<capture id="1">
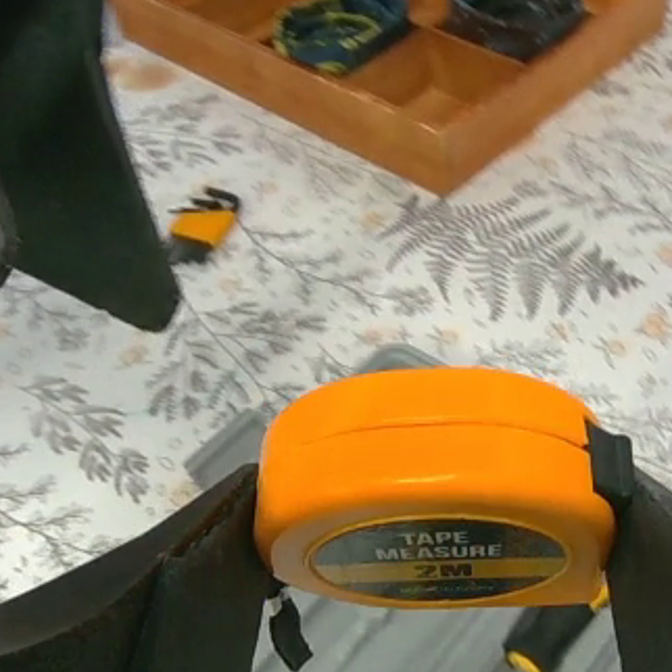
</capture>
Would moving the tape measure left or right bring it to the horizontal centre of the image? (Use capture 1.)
left
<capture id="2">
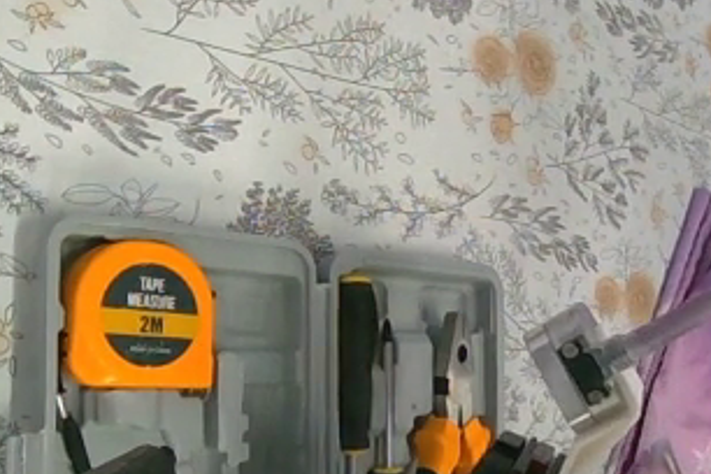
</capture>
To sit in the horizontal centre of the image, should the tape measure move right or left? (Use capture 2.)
right
